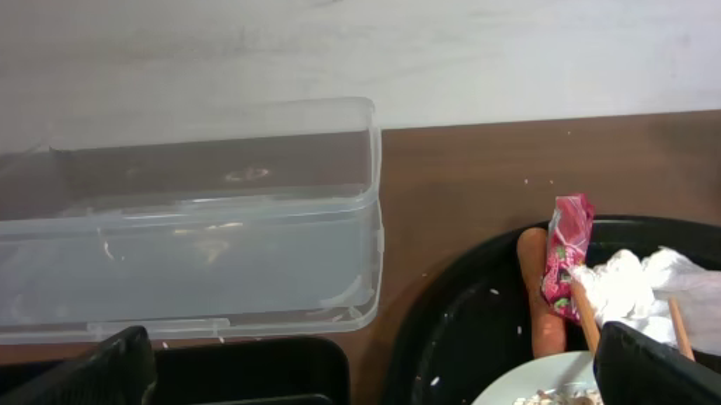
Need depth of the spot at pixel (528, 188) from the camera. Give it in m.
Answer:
Approx. 0.474 meters
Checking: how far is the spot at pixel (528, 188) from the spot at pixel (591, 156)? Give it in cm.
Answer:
Approx. 11.2 centimeters
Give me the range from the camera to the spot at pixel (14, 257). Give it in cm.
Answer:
Approx. 30.7 centimeters
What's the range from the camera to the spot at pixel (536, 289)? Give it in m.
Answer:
Approx. 0.320 meters
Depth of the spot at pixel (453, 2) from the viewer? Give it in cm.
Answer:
Approx. 54.1 centimeters
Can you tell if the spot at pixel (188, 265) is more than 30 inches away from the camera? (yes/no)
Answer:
No
